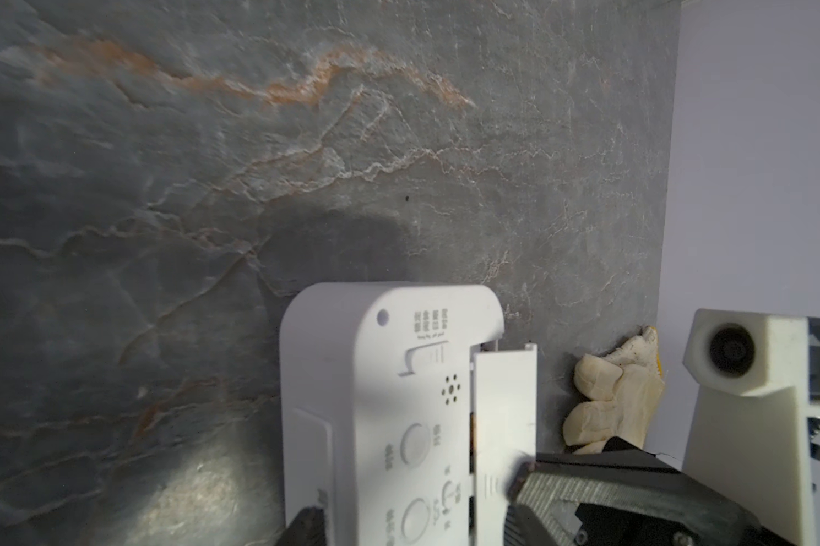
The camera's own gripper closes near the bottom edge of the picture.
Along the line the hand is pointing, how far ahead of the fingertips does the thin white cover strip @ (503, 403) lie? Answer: 4.3 centimetres
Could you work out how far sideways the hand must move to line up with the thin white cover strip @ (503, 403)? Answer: 3.4 centimetres right
